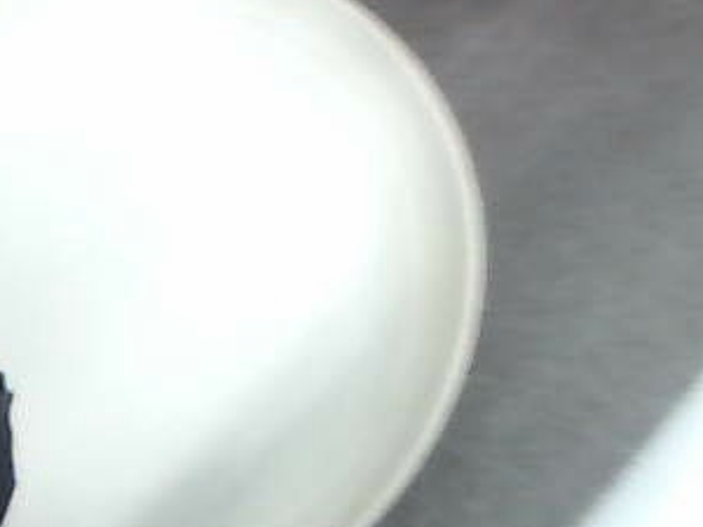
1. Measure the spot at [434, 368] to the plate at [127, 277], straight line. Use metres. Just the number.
0.098
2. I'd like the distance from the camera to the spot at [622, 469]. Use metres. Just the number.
0.315
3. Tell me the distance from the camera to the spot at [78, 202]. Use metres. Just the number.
0.335
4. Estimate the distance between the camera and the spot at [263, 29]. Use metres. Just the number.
0.335
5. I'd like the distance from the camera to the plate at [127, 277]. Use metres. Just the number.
0.329
